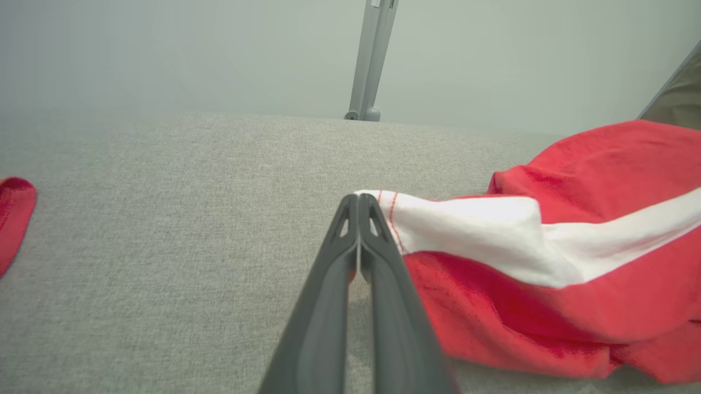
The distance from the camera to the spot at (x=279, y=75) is 57.9 centimetres.
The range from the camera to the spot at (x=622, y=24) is 64.6 centimetres.
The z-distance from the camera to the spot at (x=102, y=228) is 17.0 centimetres.
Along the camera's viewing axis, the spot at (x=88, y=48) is 47.7 centimetres out.
